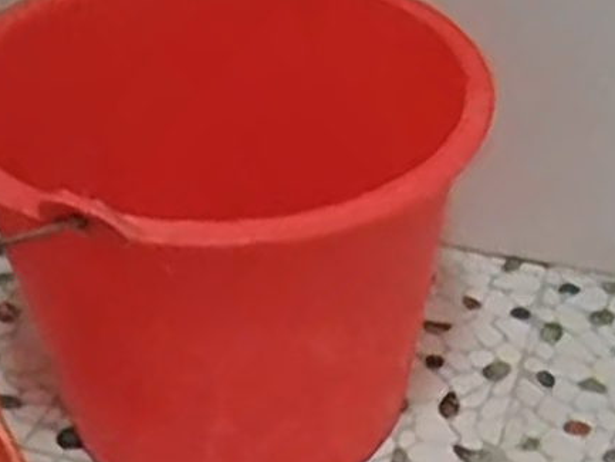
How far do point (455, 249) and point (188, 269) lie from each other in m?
0.396

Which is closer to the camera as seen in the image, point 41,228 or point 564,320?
point 41,228

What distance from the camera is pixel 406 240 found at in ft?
2.100

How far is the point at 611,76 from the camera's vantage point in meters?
0.800

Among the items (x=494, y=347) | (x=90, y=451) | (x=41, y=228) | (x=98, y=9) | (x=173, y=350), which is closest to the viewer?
(x=41, y=228)

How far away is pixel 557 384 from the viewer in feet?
2.645

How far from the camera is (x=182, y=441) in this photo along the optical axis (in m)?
0.676

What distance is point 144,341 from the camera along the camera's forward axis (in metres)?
0.611

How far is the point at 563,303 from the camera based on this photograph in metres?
0.872

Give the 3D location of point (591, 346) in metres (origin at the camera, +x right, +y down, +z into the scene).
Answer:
(0.213, 0.087, 0.833)

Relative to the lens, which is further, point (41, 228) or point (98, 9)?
point (98, 9)

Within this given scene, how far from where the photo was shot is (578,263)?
896 mm

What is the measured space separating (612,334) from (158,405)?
369 mm

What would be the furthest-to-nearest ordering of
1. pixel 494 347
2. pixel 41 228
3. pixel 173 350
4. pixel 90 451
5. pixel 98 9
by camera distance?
pixel 494 347
pixel 90 451
pixel 98 9
pixel 173 350
pixel 41 228

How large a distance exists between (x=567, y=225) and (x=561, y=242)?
0.057ft

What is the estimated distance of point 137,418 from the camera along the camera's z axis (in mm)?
663

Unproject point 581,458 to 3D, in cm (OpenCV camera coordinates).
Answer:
(18.4, 15.4, 74.8)

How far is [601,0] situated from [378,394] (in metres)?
0.311

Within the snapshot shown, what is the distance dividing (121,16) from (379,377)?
0.883 ft

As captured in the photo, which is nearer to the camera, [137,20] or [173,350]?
[173,350]

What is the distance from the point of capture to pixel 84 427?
741mm

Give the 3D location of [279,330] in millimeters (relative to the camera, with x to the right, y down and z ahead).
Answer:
(-15, 53, 609)

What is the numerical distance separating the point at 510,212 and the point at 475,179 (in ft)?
0.131
